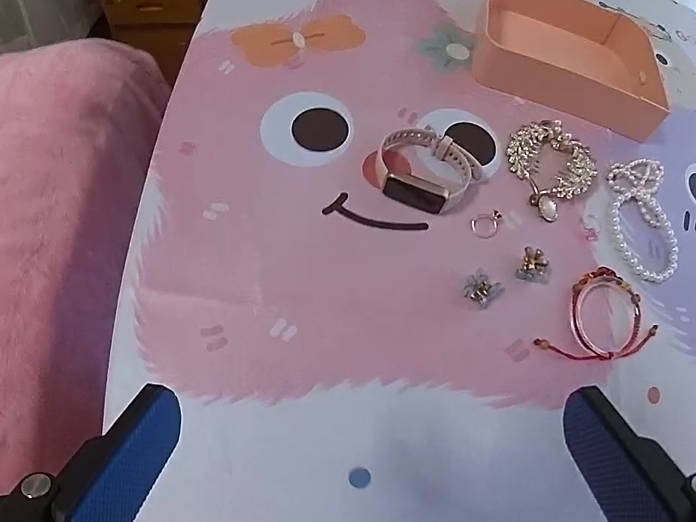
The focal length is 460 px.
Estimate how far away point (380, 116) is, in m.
0.338
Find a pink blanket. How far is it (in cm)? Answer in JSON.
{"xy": [18, 162], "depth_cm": 43.0}
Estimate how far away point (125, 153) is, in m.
0.545
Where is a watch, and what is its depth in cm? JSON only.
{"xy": [415, 192], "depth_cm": 29.5}
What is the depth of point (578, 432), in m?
0.101
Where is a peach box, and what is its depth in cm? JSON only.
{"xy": [548, 47], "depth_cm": 39.9}
